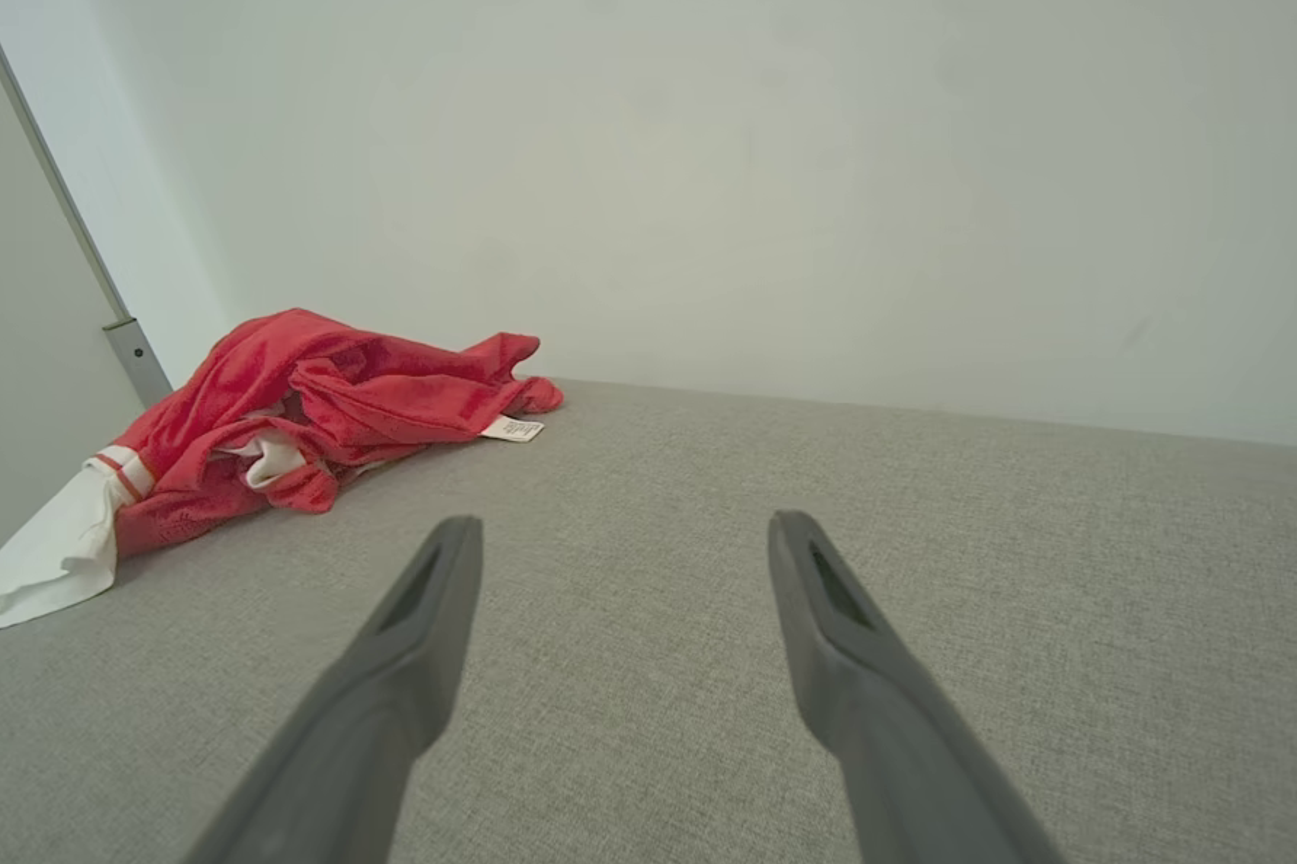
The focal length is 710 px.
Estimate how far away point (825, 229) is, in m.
0.530
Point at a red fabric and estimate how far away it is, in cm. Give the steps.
Location: (380, 393)
Edge pixels: (134, 450), (519, 361)
Size in the image = sqrt((519 - 134)^2 + (450 - 361)^2) = 395 px
Real size ≈ 23.5 cm
Depth = focal length * real size / size in the image = 710 * 23.5 / 395 = 42.2 cm
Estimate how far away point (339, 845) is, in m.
0.064
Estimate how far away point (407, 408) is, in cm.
40.6
